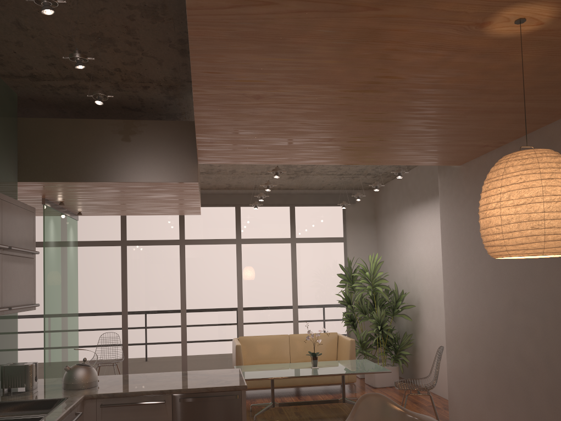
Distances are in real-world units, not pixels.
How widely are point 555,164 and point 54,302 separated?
497 centimetres

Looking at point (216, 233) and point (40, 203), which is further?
point (216, 233)

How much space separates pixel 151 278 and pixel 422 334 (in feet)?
15.4

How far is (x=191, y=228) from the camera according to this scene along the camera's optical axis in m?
8.80

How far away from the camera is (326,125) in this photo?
355 cm

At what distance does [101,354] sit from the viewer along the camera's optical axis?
325 inches

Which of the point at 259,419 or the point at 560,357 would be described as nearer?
the point at 560,357

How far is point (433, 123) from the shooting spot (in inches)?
141

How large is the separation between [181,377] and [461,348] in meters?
2.79

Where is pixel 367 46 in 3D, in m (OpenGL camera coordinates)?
(0.42, 0.78, -2.40)

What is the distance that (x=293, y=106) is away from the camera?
316 centimetres

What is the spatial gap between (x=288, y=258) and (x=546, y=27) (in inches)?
276

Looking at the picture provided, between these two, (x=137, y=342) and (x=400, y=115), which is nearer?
(x=400, y=115)

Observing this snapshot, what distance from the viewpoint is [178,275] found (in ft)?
28.3

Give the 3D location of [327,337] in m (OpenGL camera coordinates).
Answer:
(0.75, -2.03, -7.65)

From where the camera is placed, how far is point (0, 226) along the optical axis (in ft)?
9.68

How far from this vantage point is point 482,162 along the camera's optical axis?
179 inches

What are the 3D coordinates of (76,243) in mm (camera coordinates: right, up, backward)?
(-2638, -424, -6246)

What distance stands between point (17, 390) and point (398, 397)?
494cm

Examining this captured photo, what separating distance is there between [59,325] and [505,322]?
4.60 metres

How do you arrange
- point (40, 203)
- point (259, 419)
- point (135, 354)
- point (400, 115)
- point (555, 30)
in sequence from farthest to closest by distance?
point (135, 354) > point (259, 419) > point (40, 203) > point (400, 115) > point (555, 30)

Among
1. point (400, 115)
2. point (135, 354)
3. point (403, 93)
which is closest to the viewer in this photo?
point (403, 93)

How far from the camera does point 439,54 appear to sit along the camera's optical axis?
2501 mm
